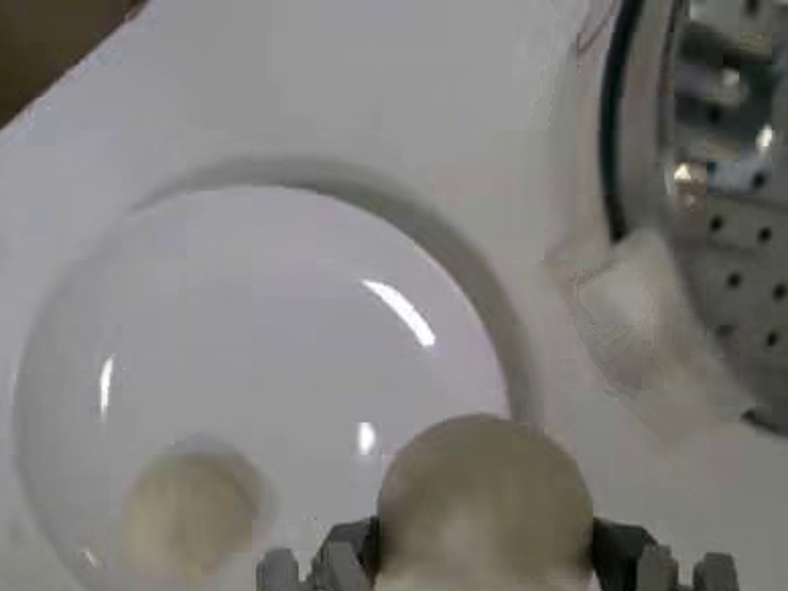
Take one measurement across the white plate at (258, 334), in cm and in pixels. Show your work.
Actual size ≈ 31.0 cm
Opposite edges: (55, 546), (406, 236)
Apparent size = sqrt((406 - 55)^2 + (546 - 236)^2) = 468 px
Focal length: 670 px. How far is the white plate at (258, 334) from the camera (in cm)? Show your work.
Distance from the camera = focal length * actual size / apparent size = 670 * 31.0 / 468 = 44.4 cm
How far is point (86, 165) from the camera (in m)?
0.406
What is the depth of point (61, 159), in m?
0.404
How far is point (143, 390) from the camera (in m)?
0.436
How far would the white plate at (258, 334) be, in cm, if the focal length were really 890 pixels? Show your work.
Distance from the camera = focal length * actual size / apparent size = 890 * 31.0 / 468 = 59.0 cm
